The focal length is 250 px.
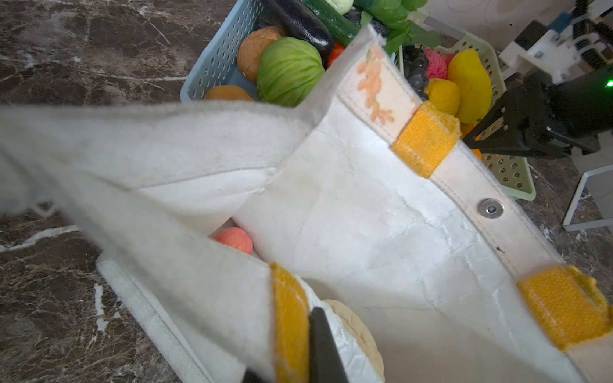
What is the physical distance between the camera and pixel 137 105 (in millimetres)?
284

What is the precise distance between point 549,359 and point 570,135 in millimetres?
198

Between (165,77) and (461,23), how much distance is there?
65.7 centimetres

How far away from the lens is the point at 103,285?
0.222 m

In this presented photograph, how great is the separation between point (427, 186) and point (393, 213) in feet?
0.130

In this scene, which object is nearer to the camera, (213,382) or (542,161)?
(213,382)

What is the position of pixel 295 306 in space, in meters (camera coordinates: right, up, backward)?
(-0.004, -0.034, -0.080)

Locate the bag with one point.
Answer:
[362, 230]

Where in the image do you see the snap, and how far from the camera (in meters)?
[491,208], 0.182 meters

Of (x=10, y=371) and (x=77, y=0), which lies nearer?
(x=10, y=371)

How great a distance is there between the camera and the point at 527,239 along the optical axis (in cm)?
18.2

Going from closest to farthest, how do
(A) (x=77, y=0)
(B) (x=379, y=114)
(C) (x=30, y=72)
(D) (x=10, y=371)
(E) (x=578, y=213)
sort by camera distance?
(B) (x=379, y=114) → (D) (x=10, y=371) → (C) (x=30, y=72) → (A) (x=77, y=0) → (E) (x=578, y=213)

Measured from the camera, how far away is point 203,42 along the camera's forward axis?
1.137ft

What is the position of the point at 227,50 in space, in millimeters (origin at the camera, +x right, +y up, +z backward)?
(-96, 161, -291)

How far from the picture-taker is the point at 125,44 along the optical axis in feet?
0.996

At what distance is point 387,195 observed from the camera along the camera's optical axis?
19.4 centimetres

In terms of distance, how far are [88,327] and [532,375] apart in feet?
1.168

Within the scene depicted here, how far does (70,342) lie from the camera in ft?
0.663

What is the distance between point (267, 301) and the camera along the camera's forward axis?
0.081m
